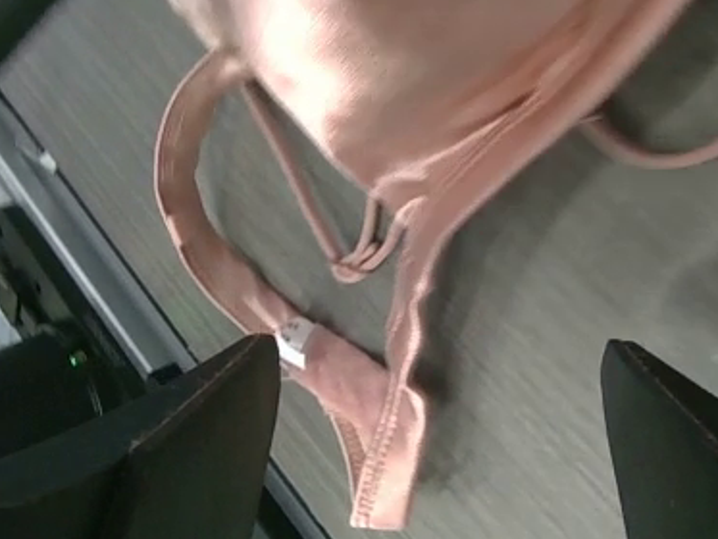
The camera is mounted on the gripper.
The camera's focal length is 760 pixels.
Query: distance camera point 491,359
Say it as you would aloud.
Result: twenty centimetres
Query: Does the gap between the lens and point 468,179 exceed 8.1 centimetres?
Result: yes
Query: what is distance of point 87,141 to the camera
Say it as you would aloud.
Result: thirty-three centimetres
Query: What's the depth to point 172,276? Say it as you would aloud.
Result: thirty-one centimetres
